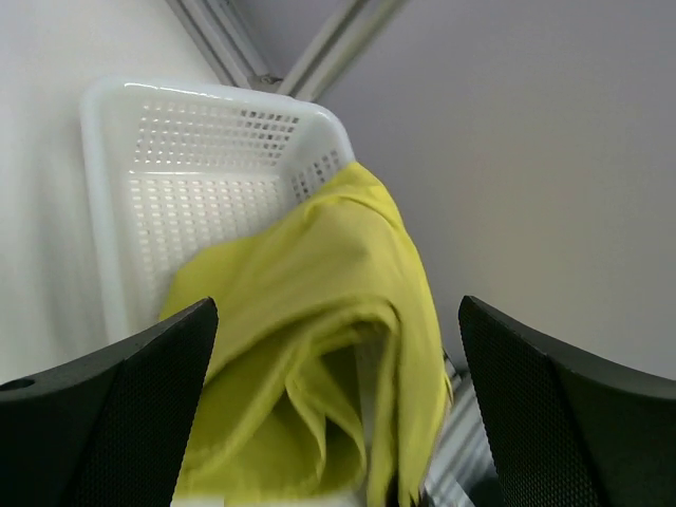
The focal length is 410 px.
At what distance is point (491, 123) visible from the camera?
0.457 meters

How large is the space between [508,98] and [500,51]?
0.048 m

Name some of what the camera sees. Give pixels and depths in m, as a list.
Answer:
- basket [200,158]: 0.454 m
- cloth [316,305]: 0.270 m

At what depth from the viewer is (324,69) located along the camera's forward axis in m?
0.430

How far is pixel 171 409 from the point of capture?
0.358 feet

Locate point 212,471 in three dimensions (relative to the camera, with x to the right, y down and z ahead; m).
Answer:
(-0.084, 0.141, 0.268)

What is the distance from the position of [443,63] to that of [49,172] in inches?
16.70

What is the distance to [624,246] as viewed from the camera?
1.380 ft

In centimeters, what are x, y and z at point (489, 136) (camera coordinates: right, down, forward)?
(16.8, -13.6, 46.6)

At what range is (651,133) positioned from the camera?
36.6cm

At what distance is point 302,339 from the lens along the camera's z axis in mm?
265

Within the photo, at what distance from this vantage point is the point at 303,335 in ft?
0.872

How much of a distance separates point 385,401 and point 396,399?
0.017 metres

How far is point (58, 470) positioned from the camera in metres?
0.067

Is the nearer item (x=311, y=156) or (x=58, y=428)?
(x=58, y=428)

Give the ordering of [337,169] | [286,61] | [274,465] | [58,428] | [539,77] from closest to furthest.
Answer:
[58,428], [274,465], [539,77], [337,169], [286,61]

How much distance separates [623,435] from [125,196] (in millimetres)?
454

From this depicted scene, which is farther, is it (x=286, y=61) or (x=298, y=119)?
(x=286, y=61)
